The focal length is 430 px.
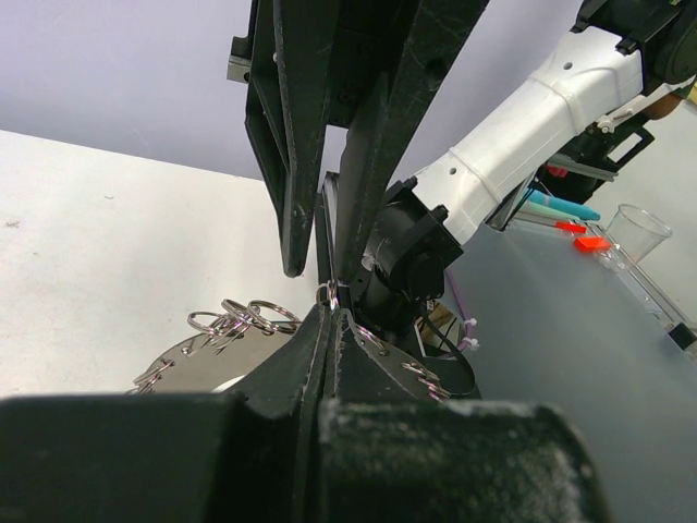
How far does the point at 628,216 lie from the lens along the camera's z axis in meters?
0.690

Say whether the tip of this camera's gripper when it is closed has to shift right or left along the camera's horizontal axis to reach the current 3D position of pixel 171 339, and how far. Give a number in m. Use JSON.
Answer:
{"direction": "left", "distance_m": 0.150}

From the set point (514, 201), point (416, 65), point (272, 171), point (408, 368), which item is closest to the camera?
point (416, 65)

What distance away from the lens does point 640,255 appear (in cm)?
69.9

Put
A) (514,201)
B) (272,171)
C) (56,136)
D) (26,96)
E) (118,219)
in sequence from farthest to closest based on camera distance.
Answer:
1. (514,201)
2. (56,136)
3. (26,96)
4. (118,219)
5. (272,171)

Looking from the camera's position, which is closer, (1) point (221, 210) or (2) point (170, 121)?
(1) point (221, 210)

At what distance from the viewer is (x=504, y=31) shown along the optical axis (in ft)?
1.871

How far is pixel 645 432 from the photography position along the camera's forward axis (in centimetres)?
45.7

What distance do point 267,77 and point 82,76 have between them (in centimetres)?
53.0

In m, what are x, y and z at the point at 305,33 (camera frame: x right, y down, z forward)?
(-0.012, -0.068, 0.123)

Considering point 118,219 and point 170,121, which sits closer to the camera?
point 118,219

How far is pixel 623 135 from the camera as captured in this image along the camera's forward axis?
4.067ft

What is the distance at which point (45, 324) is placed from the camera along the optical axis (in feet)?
1.157

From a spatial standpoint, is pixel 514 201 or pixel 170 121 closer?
pixel 170 121

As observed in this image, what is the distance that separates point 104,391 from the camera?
0.325m

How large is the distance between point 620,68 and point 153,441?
40.3 cm

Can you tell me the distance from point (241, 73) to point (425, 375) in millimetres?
324

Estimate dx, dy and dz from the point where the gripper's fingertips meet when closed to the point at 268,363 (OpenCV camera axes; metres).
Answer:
(-0.012, 0.004, -0.055)

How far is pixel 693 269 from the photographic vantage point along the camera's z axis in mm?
1920

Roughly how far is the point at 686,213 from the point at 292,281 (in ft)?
6.994

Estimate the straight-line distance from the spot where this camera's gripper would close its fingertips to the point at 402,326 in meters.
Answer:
0.300

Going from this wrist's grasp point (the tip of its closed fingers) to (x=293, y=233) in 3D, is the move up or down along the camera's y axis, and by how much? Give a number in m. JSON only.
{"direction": "up", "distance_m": 0.029}

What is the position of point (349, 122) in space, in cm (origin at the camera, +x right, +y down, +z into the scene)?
(0.1, -5.7, 17.0)

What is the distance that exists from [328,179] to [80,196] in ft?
1.101

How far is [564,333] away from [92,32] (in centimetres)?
70.7

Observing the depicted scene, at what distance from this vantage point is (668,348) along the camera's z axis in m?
0.599

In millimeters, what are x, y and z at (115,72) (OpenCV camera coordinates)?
(-302, -254, 555)
